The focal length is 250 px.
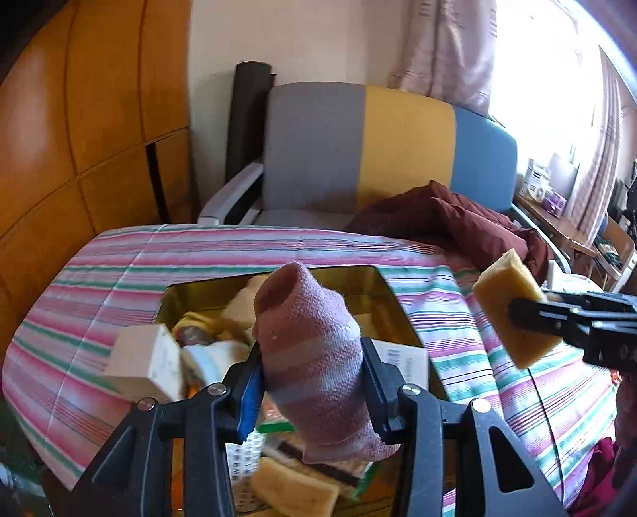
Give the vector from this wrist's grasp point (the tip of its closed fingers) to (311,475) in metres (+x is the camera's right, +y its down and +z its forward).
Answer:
(-0.002, 0.118, 0.012)

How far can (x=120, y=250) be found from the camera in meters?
0.382

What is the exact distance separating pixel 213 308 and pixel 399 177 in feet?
2.563

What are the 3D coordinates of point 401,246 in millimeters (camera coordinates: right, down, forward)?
(155, -54, 414)

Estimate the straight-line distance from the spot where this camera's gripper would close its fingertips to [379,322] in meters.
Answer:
0.175

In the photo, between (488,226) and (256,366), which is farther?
(488,226)

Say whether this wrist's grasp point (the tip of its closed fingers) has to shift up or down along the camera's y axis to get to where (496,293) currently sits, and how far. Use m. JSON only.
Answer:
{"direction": "up", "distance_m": 0.024}

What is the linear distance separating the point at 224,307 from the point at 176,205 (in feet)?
2.968

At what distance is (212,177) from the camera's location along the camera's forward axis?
108.6cm

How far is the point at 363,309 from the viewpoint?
11.97 inches

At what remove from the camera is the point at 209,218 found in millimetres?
527

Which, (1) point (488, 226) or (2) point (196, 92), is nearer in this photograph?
(1) point (488, 226)

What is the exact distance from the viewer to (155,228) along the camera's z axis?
44.8 centimetres

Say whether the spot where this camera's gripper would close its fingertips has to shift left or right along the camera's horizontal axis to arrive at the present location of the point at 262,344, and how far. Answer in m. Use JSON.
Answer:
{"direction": "left", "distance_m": 0.020}

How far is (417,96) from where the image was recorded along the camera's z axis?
64.8 cm

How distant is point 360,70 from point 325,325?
112.7cm

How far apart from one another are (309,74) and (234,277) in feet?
3.226

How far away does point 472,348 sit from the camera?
256mm

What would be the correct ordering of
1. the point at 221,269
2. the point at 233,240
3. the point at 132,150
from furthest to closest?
the point at 132,150 > the point at 233,240 > the point at 221,269

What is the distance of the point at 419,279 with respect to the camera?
353 millimetres

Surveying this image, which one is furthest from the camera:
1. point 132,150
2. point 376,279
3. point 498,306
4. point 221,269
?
point 132,150

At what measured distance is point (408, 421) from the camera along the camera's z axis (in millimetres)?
63

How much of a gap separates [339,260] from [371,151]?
1.937 ft

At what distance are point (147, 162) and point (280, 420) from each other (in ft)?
3.191

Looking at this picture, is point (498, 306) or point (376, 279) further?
point (376, 279)

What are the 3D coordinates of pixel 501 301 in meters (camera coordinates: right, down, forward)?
(0.117, 0.015, 0.120)

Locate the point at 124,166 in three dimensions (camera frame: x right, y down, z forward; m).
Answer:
(-0.642, -0.374, 0.575)
